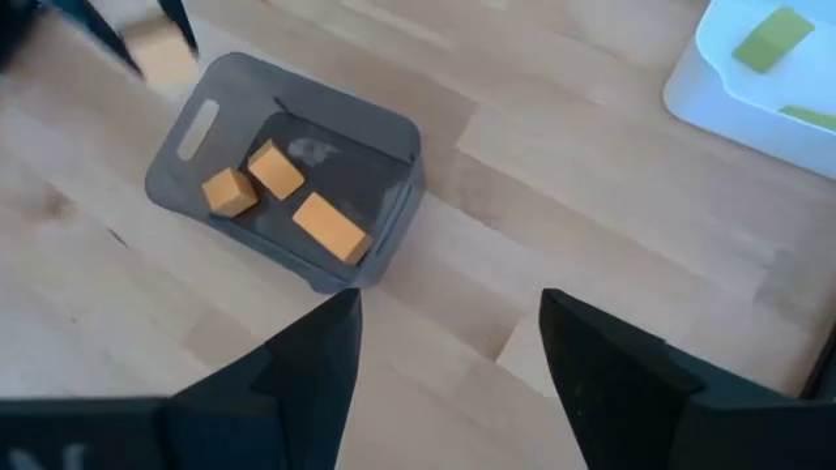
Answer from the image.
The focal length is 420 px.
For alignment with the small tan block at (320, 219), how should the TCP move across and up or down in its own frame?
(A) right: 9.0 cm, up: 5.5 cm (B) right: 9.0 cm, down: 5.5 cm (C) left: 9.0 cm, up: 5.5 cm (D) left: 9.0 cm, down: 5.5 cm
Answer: D
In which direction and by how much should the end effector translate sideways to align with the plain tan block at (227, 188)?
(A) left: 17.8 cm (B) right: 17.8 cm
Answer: A
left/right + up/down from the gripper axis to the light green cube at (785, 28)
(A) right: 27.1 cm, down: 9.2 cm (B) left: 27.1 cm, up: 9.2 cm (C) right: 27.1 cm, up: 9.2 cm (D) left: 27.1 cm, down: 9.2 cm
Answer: C
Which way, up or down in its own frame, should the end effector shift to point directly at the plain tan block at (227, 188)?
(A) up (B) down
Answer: B
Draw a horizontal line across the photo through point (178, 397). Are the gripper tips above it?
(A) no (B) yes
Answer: B
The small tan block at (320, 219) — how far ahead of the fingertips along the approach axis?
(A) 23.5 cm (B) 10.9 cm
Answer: A
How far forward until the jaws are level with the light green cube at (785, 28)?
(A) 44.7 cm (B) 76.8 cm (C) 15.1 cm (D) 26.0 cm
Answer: D
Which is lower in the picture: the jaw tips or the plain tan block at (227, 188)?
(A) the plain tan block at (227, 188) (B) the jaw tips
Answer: B
